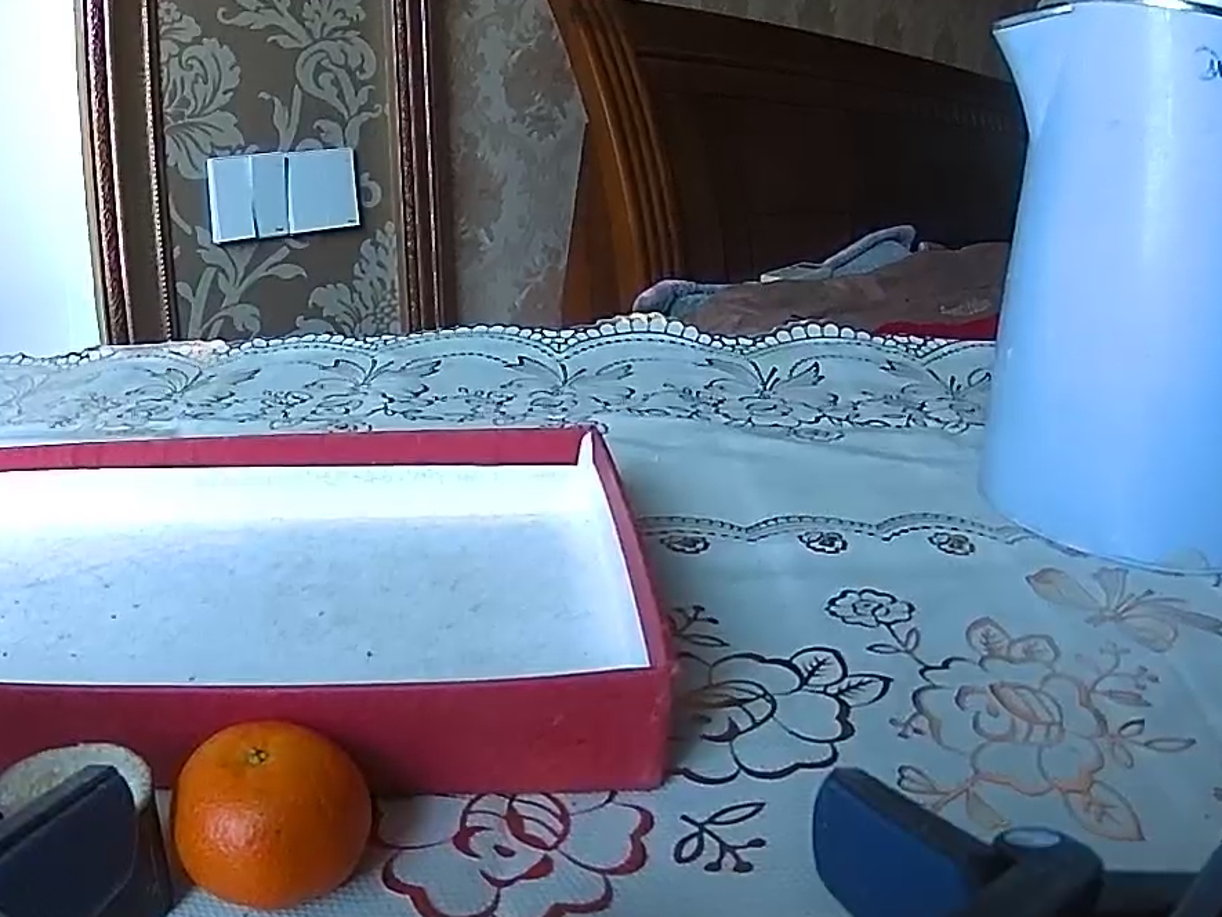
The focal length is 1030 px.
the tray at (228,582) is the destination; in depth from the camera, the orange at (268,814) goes farther
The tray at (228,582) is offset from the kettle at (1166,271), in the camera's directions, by 35 cm to the left, 12 cm down and 4 cm forward.
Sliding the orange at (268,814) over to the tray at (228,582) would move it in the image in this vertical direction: up.
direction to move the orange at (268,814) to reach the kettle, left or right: right
